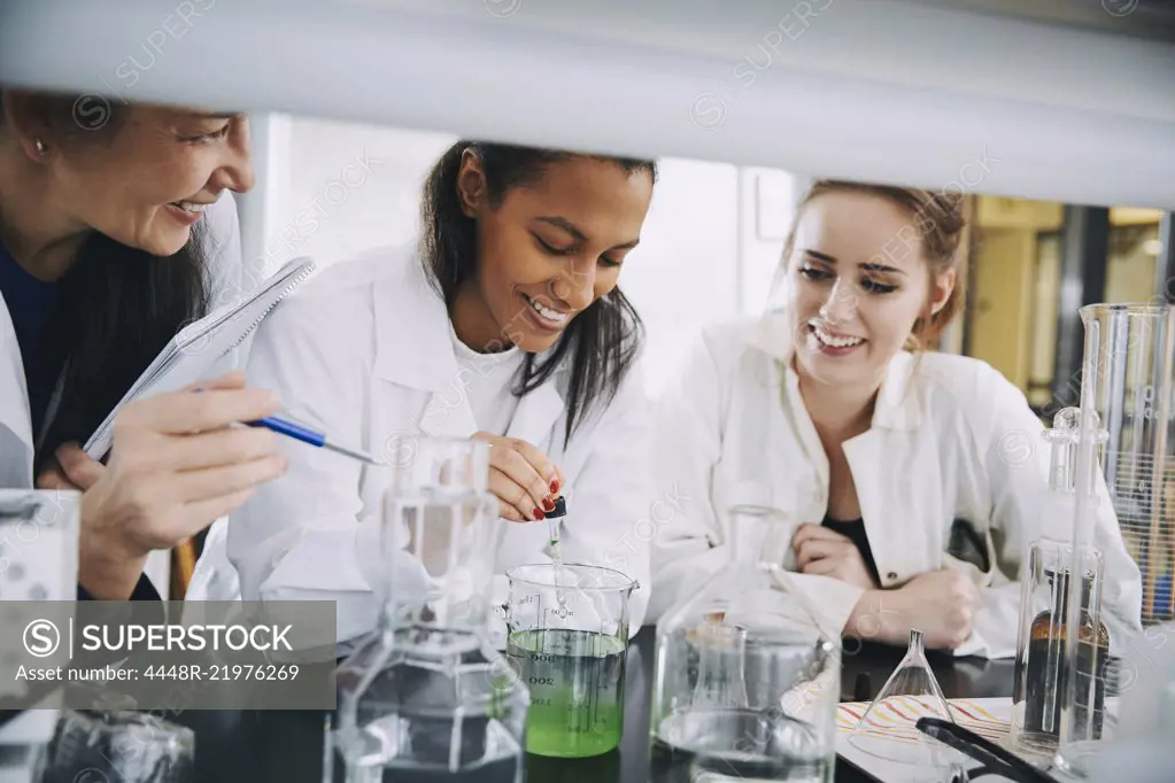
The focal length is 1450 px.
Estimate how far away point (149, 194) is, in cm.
88.7
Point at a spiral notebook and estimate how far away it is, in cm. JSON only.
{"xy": [203, 346], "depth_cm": 90.6}
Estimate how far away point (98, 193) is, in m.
0.88
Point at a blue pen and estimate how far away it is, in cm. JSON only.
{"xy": [308, 436], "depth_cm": 87.3}
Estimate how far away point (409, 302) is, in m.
0.99
